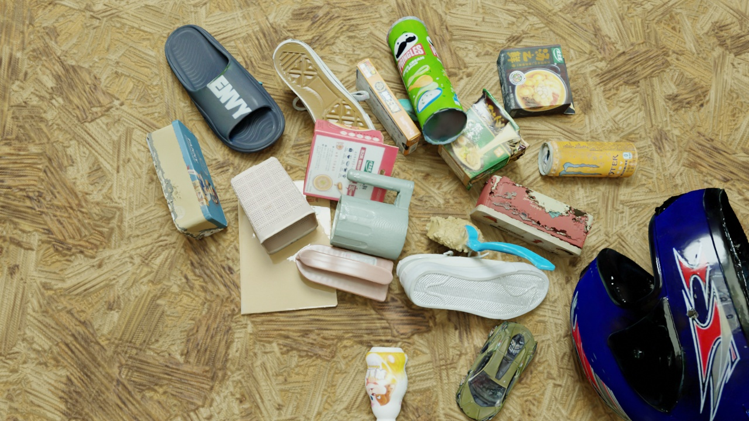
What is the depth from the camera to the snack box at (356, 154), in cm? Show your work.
Opposite edges: (309, 156), (392, 172)
Real size across the view ≈ 12.9 cm
Apparent size = √((392 − 309)² + (172 − 156)²) = 85 px
Focal length ≈ 540 px
Distance = focal length × real size / apparent size = 540 × 12.9 / 85 = 82.0 cm
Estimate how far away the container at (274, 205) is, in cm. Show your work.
Opposite edges: (251, 166), (295, 241)
Real size across the view ≈ 13.0 cm
Apparent size = √((295 − 251)² + (241 − 166)²) = 87 px
Distance = focal length × real size / apparent size = 540 × 13.0 / 87 = 80.7 cm
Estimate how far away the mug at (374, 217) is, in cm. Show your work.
Opposite edges: (381, 175), (364, 253)
Real size across the view ≈ 12.1 cm
Apparent size = √((381 − 364)² + (253 − 175)²) = 80 px
Distance = focal length × real size / apparent size = 540 × 12.1 / 80 = 81.7 cm
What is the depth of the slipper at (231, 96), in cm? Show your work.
Opposite edges: (174, 30), (268, 147)
Real size across the view ≈ 23.9 cm
Apparent size = √((268 − 174)² + (147 − 30)²) = 150 px
Distance = focal length × real size / apparent size = 540 × 23.9 / 150 = 86.0 cm
